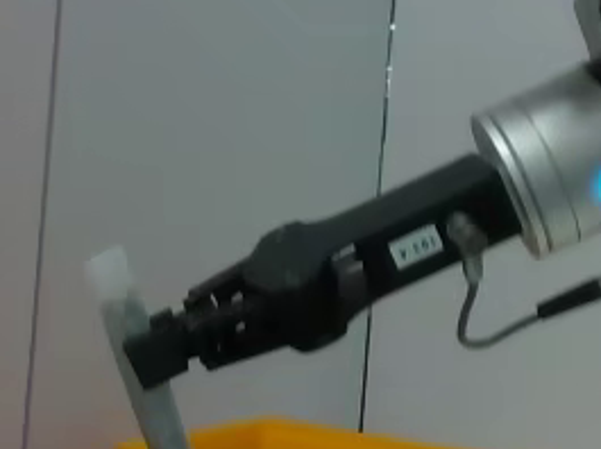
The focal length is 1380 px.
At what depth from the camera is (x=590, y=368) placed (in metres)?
0.965

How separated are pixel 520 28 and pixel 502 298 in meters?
0.195

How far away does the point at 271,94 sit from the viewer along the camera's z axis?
88.8 centimetres

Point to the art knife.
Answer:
(155, 425)

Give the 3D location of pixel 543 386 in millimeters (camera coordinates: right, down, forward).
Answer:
(171, 115, 980)

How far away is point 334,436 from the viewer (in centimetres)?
75.9

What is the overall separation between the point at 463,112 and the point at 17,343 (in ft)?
1.455

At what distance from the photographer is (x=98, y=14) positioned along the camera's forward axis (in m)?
0.721

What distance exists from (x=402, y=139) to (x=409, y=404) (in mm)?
198

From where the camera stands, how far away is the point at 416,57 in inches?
40.63

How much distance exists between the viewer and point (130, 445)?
2.223 ft

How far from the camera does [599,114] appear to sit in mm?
492

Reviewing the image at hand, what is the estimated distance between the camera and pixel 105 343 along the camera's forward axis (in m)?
0.746

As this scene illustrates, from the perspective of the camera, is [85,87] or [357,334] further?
[357,334]

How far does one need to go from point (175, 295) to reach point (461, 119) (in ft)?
1.009

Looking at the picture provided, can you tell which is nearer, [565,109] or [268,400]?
[565,109]

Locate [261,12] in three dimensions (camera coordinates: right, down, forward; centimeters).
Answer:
(-2.4, -13.5, 87.3)

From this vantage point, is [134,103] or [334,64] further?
[334,64]
